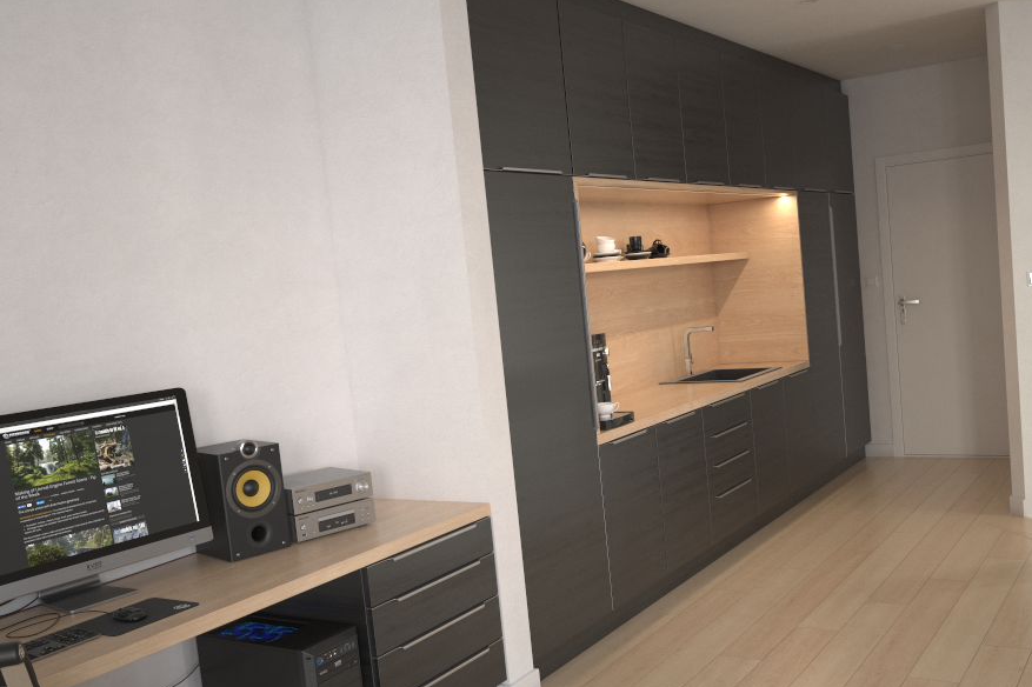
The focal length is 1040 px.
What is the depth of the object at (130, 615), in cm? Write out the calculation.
Edge pixels: (79, 626), (196, 603)
Actual size ≈ 30.4 cm
Apparent size = √((196 - 79)² + (626 - 603)²) = 119 px
Distance from the camera = focal length · actual size / apparent size = 1040 · 30.4 / 119 = 265.7 cm
